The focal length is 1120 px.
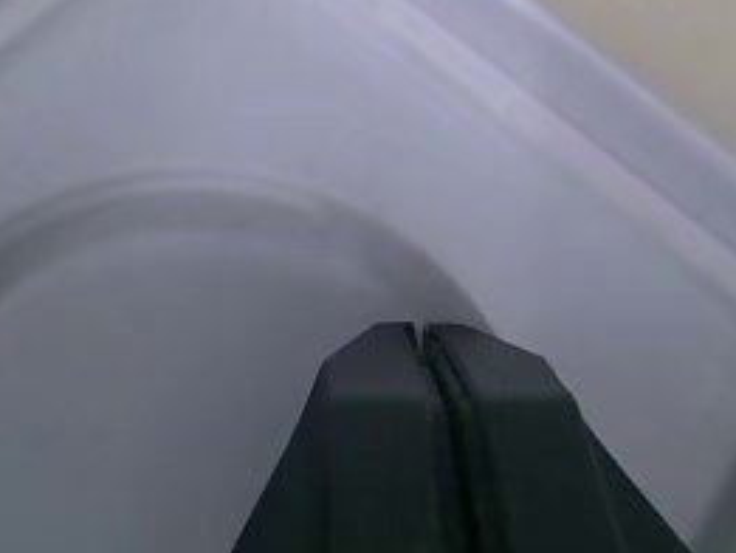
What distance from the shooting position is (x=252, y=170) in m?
0.106

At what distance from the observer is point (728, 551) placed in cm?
10.2

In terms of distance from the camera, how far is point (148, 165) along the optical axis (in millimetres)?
103

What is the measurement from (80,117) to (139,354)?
2.3 cm

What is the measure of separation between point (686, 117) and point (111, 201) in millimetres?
57

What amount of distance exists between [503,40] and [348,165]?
0.020 metres

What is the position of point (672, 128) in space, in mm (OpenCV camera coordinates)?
(30, -15, 111)

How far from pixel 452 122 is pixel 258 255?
25 millimetres

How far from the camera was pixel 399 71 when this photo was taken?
0.113m

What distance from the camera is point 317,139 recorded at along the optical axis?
0.356ft

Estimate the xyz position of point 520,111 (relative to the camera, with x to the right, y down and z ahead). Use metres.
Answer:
(0.015, -0.017, 0.114)

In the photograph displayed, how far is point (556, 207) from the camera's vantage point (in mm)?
112

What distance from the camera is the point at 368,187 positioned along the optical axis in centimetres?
10.8

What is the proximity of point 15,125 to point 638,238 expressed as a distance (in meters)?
0.061

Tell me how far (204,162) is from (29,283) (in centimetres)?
2.0

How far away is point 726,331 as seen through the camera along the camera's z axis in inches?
4.43

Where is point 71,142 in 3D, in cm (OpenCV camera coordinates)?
(-2.7, -1.2, 10.2)

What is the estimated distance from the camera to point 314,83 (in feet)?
0.362
